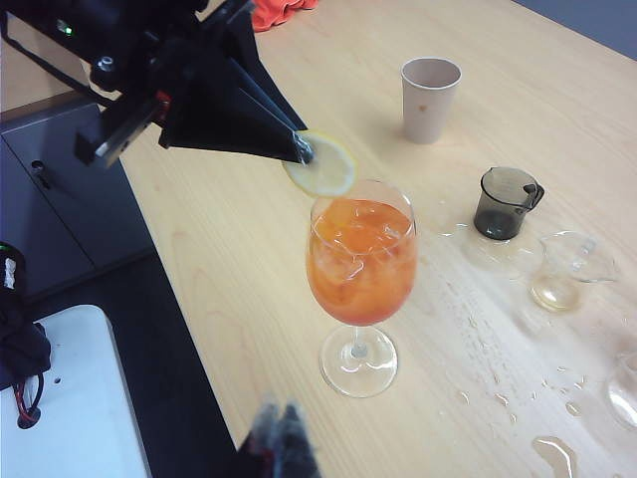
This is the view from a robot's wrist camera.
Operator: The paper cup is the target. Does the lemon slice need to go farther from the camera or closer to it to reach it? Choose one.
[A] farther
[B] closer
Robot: A
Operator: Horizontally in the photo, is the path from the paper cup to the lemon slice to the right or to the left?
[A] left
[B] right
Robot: A
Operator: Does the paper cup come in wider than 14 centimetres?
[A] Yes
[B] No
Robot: B
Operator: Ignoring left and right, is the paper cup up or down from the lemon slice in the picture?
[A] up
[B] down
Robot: A
